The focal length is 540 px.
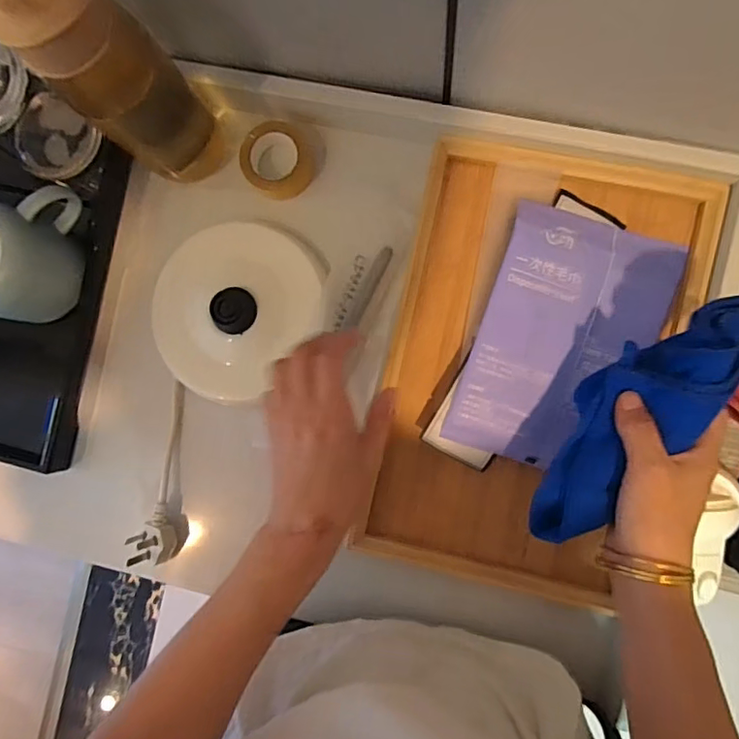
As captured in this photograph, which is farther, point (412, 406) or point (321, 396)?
point (412, 406)

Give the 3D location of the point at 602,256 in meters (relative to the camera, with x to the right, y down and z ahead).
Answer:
(0.175, -0.085, 0.407)

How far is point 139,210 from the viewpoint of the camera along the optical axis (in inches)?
18.83

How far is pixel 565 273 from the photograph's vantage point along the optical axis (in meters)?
0.40

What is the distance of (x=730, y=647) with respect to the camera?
120.8 cm

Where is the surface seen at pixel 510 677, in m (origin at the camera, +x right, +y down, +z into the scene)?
(0.099, 0.217, 0.377)

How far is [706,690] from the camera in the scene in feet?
0.93

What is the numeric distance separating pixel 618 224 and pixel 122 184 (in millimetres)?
414

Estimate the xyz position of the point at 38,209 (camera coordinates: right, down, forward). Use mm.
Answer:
(-249, -120, 412)

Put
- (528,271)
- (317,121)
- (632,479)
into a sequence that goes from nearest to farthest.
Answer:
(632,479) < (528,271) < (317,121)

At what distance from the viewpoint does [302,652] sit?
0.40m

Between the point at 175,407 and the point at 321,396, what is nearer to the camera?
the point at 321,396

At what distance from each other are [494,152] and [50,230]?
0.35m

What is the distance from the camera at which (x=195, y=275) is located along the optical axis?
45.6 centimetres

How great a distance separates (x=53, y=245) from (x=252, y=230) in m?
0.16

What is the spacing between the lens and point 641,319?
40.9 cm

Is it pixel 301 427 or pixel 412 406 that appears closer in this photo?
pixel 301 427

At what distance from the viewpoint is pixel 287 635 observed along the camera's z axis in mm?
412

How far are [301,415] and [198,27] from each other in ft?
0.93

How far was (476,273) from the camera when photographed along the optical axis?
43.6 centimetres

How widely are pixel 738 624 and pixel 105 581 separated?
1.48 meters

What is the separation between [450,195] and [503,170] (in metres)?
0.04

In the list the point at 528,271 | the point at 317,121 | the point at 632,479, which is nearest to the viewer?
the point at 632,479
